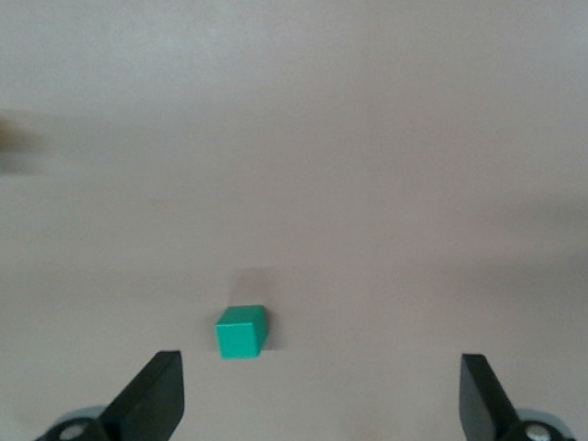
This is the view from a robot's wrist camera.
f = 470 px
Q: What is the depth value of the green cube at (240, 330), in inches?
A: 23.1
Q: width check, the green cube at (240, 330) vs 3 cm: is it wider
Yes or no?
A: yes
